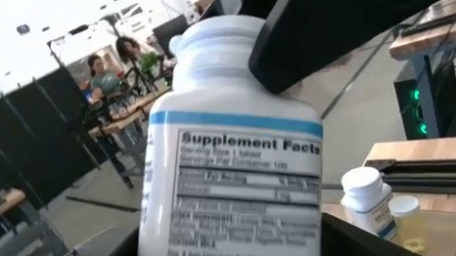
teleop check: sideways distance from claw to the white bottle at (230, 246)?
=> Left by 0.5 centimeters.
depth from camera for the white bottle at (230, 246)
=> Approximately 7.9 centimeters.
